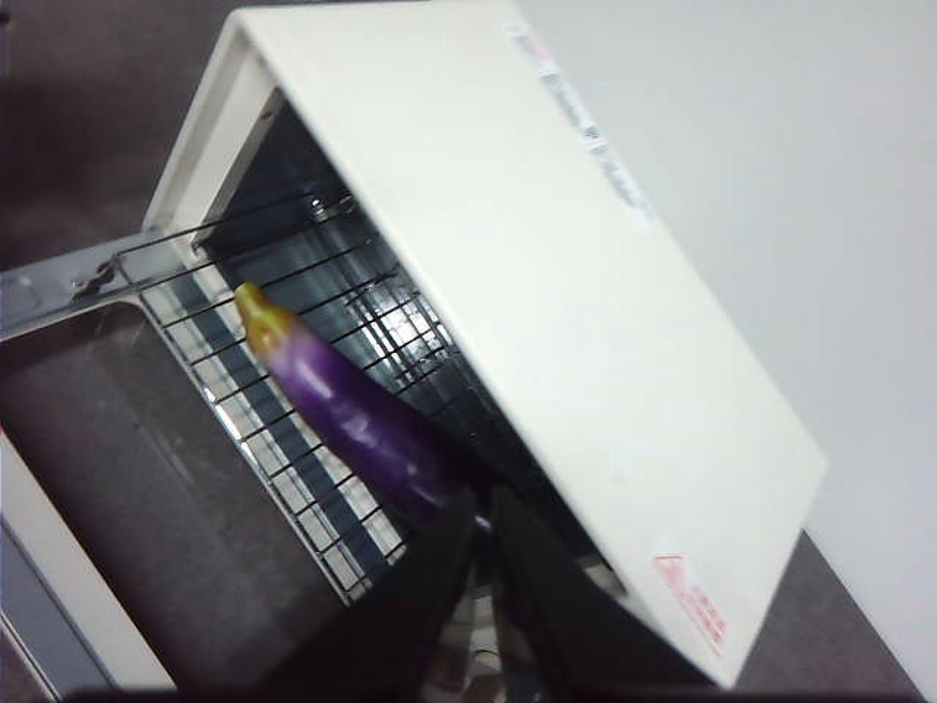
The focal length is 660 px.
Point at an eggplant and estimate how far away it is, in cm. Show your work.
Location: (398, 453)
Endpoints: (315, 430), (361, 371)
Size in pixels = √((361 - 315)² + (430 - 371)²) = 75 px
Real size ≈ 3.5 cm
Depth = focal length × real size / size in pixels = 660 × 3.5 / 75 = 30.8 cm
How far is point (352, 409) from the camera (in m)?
0.312
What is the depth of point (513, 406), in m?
0.271
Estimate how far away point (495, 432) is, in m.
0.482
